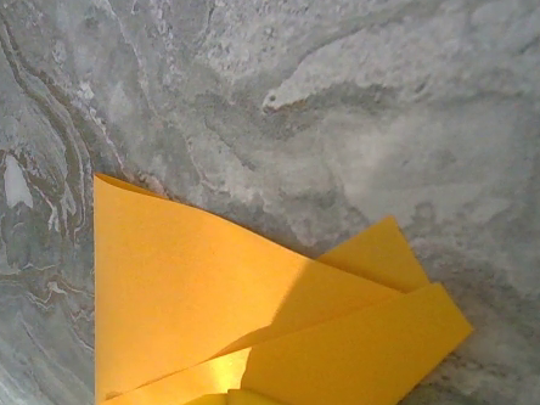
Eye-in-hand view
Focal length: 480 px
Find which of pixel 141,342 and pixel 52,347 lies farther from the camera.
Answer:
Pixel 52,347 is deeper.
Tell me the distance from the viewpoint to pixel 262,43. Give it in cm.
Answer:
Pixel 262,43 sits about 7.7cm away.
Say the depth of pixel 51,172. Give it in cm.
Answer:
Approximately 13.0cm.
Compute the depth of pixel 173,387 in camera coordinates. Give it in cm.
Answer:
10.3cm.
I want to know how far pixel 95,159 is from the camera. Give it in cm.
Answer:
Pixel 95,159 sits about 11.4cm away.
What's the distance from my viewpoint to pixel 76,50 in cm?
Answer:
That's 11.2cm.
